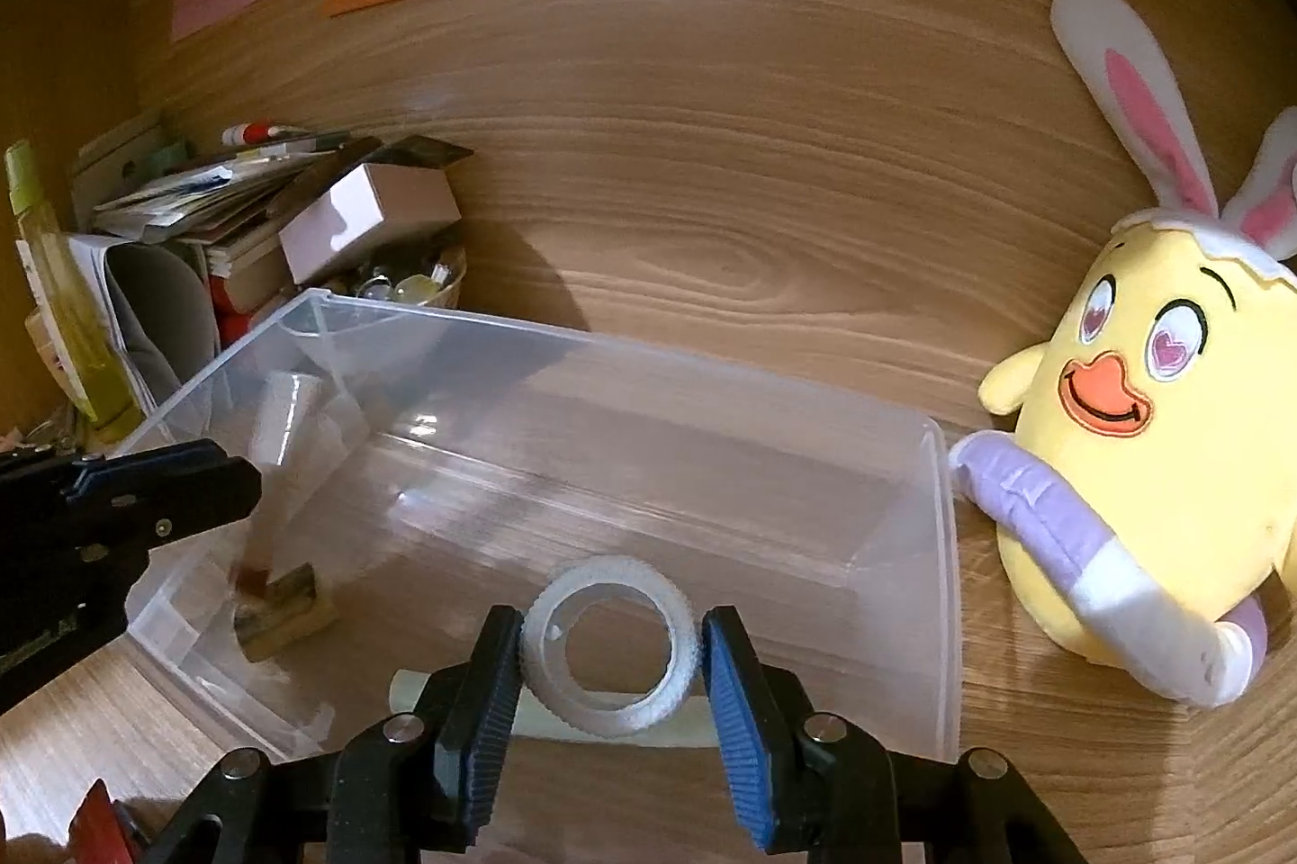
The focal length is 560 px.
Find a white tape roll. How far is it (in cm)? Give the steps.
Pixel: (606, 578)
Edge pixels: (547, 588), (678, 707)
Apparent size = √((678 − 547)² + (707 − 588)²) = 177 px
Real size ≈ 3.7 cm
Depth = focal length × real size / apparent size = 560 × 3.7 / 177 = 11.7 cm
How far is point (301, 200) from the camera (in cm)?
21.7
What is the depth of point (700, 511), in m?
0.218
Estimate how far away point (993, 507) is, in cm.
15.6
